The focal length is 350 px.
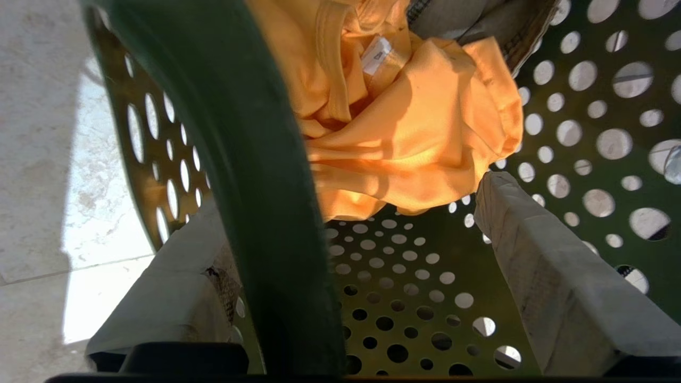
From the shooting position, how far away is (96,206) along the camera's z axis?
1.354 ft

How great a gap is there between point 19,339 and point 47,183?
21.9 centimetres

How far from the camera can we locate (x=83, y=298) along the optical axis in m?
0.445

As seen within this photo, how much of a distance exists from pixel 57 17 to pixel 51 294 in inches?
12.82

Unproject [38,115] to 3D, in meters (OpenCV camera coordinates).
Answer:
(-0.320, -0.086, 0.367)

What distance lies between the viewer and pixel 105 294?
17.74 inches

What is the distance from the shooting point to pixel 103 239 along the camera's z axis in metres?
0.427

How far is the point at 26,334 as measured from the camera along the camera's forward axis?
1.453 ft

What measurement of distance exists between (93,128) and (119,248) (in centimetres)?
15.1

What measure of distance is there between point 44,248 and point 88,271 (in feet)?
0.173

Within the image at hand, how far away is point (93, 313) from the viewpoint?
454 mm

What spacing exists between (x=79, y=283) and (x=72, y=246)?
54mm

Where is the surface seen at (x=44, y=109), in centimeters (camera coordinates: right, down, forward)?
(-31.4, -9.2, 36.7)

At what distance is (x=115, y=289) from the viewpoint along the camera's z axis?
45.2 centimetres

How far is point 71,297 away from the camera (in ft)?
1.443

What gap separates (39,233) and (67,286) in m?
0.077

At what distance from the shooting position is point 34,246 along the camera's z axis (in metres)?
0.408

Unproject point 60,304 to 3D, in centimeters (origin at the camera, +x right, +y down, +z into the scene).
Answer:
(-35.6, 14.0, 44.0)
